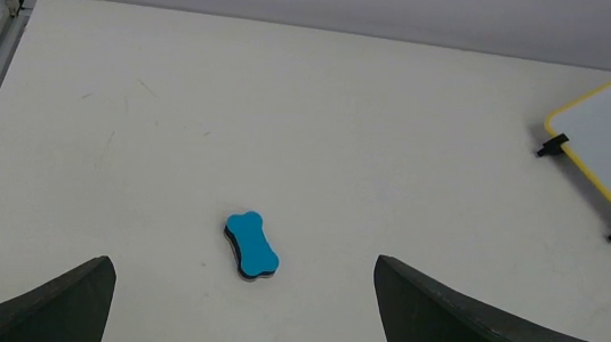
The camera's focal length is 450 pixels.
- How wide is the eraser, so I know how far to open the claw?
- about 3.6 centimeters
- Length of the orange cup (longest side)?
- No orange cup in view, so I can't say.
